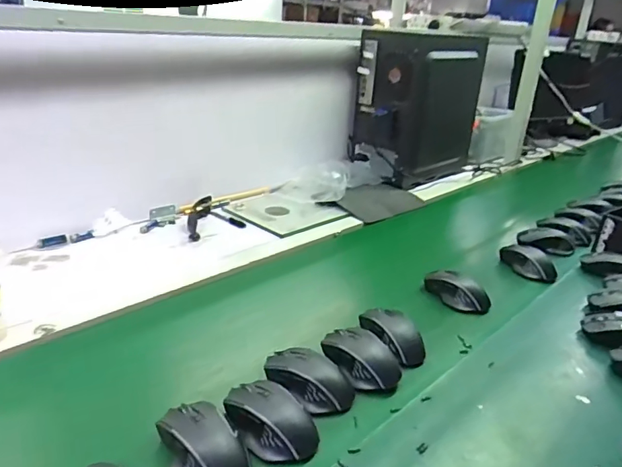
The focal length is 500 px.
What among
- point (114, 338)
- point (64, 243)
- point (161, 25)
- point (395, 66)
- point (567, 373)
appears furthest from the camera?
point (395, 66)

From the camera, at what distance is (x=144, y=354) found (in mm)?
764

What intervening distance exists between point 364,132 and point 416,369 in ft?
2.584

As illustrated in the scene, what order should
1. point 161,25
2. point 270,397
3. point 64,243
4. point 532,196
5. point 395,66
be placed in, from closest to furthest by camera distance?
1. point 270,397
2. point 64,243
3. point 161,25
4. point 395,66
5. point 532,196

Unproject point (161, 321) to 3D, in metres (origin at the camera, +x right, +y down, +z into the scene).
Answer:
(-0.232, 0.137, 0.780)

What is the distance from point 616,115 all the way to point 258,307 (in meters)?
1.929

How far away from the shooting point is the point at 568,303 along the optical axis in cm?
80.6

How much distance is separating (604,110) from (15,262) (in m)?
2.106

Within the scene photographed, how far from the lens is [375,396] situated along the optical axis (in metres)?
0.612

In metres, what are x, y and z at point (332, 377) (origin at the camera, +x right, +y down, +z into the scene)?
(0.025, 0.167, 0.581)

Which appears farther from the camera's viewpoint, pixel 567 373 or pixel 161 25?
pixel 161 25

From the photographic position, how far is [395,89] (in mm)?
1218

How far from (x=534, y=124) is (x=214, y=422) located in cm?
178.4

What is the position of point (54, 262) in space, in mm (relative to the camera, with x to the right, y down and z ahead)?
(-437, 49, 859)

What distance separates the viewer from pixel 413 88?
1184mm

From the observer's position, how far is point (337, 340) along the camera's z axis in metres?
0.658

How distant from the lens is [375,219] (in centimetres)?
111.1

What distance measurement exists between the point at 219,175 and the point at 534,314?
72.0cm

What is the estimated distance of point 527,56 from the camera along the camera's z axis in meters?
1.403

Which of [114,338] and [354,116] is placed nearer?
[114,338]

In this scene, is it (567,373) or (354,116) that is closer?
(567,373)

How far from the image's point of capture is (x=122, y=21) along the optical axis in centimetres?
102.4

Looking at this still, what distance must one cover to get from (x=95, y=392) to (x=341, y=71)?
88.6 centimetres
